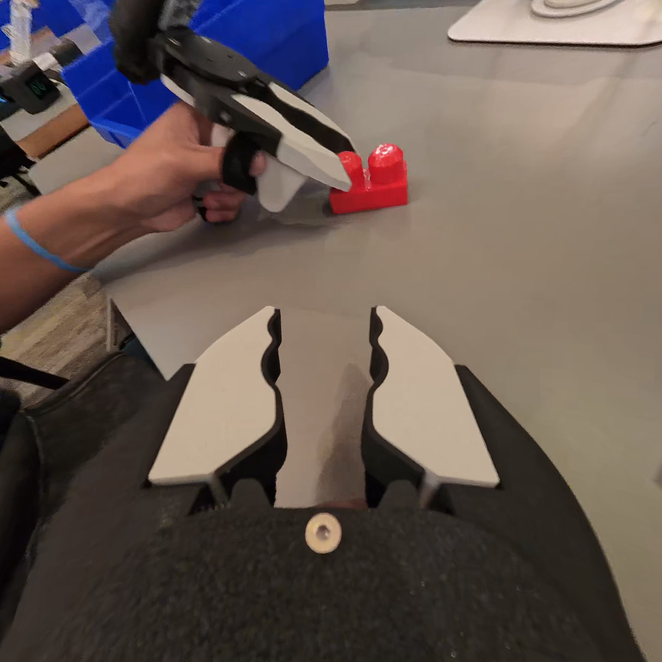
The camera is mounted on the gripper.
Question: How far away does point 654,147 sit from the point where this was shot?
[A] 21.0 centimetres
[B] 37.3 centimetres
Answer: [A] 21.0 centimetres

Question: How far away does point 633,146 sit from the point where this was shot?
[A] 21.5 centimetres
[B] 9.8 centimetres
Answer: [A] 21.5 centimetres

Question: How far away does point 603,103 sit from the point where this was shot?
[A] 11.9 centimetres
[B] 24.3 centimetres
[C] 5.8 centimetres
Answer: [B] 24.3 centimetres

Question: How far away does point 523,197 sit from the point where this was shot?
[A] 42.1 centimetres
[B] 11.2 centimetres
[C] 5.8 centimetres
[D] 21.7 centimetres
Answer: [D] 21.7 centimetres

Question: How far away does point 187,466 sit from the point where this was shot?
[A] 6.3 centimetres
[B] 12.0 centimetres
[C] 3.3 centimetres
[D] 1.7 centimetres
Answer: [A] 6.3 centimetres

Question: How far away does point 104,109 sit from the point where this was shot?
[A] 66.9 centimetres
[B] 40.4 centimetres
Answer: [B] 40.4 centimetres

